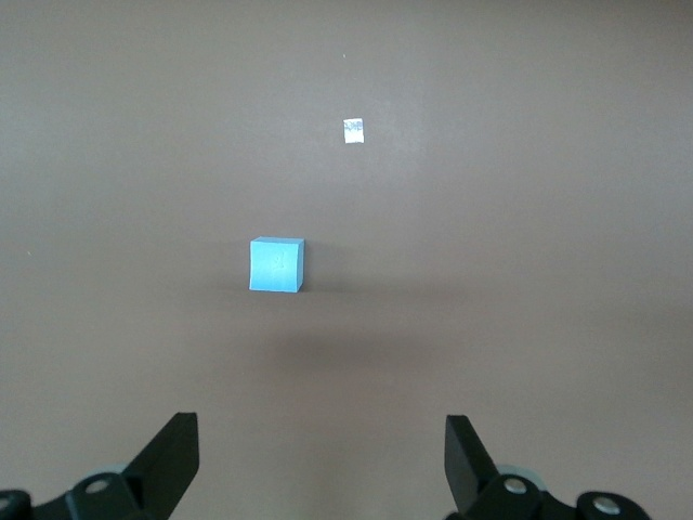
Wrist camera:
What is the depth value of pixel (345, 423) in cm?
About 61.9 cm.
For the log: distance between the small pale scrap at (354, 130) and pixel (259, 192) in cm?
About 14.9 cm.
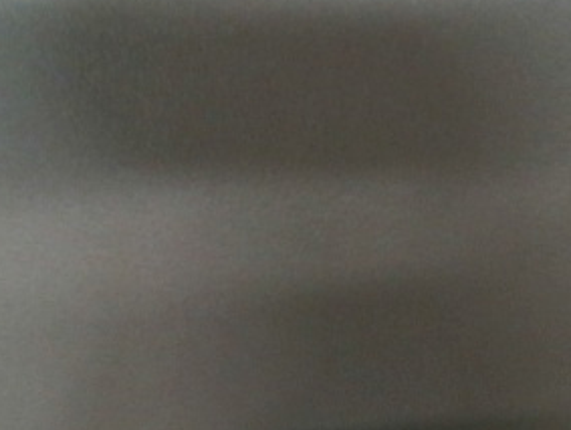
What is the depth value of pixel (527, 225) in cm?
About 12.3 cm.
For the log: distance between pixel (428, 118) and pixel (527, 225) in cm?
About 2.4 cm.
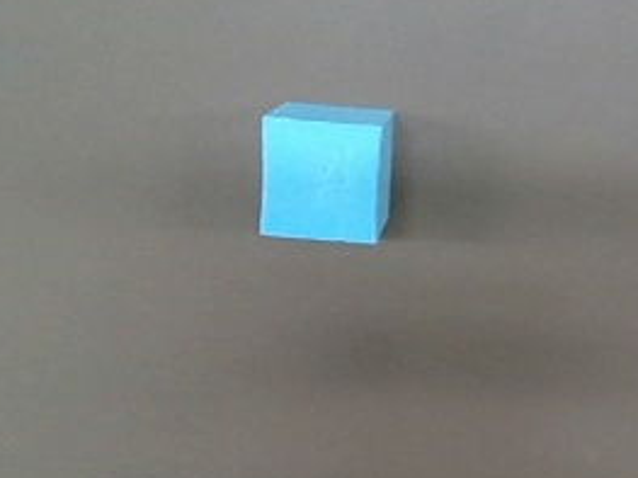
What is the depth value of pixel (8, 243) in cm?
About 57.8 cm.
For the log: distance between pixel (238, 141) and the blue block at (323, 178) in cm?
About 7.7 cm.
